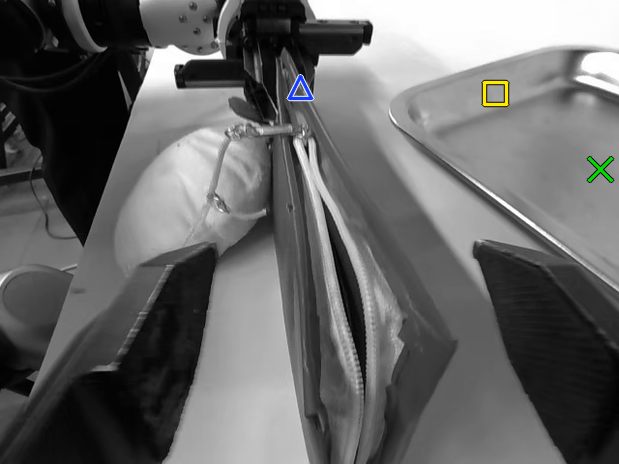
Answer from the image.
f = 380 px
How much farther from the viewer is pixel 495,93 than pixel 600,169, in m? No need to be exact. ~0.06 m.
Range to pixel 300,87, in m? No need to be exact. ~0.14 m.
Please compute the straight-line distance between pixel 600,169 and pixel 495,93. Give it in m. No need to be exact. ~0.10 m.
